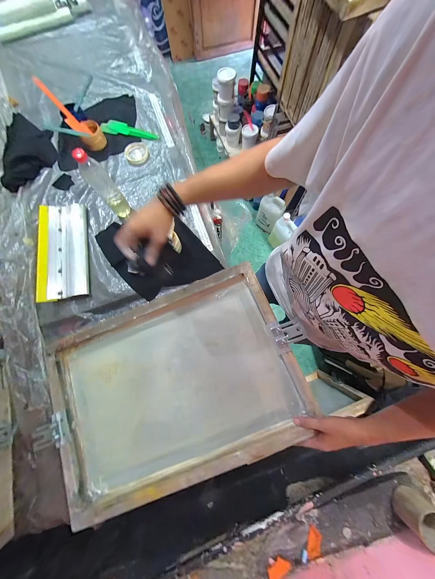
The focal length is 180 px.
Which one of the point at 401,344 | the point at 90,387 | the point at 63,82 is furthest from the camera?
the point at 63,82

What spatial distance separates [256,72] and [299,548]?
2.71 metres

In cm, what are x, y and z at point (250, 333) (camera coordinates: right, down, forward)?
(9.6, 12.9, 53.5)

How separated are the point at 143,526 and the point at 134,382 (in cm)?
66.6

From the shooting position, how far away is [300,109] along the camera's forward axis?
3.253 feet

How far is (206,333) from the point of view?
0.54 m

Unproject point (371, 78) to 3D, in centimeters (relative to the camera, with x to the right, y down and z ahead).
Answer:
(12.1, -16.6, 14.5)

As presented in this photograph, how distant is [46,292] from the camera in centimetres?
58.1

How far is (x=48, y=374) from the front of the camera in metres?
0.52

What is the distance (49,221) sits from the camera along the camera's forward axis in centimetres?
65.2

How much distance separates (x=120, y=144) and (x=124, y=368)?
2.946 feet

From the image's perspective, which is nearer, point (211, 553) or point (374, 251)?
point (374, 251)

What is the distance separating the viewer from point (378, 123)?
147mm

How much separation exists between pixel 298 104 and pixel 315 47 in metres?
0.21

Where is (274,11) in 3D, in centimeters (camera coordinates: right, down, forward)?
(35.0, -172.5, 114.2)

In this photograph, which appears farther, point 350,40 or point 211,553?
point 350,40

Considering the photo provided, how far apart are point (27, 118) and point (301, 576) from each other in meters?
1.94

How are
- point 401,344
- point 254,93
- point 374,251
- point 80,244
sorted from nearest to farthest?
point 374,251 < point 401,344 < point 80,244 < point 254,93

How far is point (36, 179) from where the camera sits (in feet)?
2.44

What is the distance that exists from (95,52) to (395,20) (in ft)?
5.01

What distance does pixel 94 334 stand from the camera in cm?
54.0

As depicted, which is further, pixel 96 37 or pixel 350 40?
pixel 96 37

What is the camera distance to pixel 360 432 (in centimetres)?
38.0
